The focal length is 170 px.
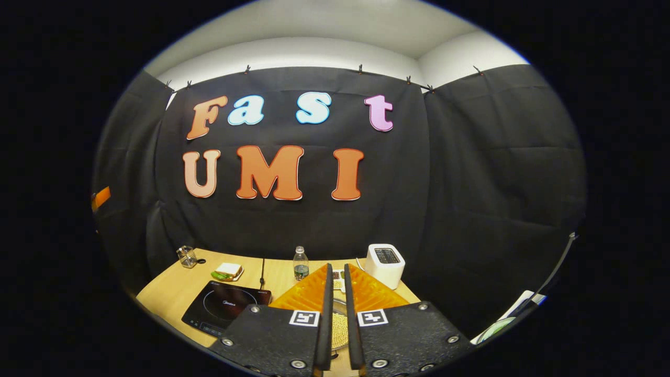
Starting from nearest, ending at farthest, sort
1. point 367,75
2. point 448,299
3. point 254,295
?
point 254,295 < point 448,299 < point 367,75

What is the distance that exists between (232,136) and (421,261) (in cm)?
141.1

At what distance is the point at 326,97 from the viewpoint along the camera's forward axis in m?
0.81

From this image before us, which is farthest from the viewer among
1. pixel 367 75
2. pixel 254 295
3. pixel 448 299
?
pixel 367 75

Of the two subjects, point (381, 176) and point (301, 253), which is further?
point (381, 176)

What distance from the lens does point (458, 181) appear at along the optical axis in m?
0.76

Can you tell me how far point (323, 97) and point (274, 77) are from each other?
0.37m

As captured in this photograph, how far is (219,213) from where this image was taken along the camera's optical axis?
29.66 inches

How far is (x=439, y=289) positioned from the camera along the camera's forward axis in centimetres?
69.7

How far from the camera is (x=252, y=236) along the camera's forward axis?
79.0 cm

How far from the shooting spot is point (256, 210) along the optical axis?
30.97 inches

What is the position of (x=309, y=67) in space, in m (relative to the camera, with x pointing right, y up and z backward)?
(-0.166, 0.891, -0.764)

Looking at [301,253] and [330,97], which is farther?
[330,97]

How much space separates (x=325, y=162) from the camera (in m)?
0.85

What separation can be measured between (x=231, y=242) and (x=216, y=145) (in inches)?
24.23

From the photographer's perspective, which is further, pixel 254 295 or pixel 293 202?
pixel 293 202

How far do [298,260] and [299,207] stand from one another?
14.14 inches

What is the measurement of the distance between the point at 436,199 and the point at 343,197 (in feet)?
1.92

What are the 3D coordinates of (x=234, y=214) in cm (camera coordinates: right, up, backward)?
(-53.7, -13.1, -76.7)

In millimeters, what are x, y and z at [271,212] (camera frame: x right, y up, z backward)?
(-326, -114, -806)

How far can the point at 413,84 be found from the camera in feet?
2.96

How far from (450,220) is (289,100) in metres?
1.18

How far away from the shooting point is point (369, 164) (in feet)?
2.93
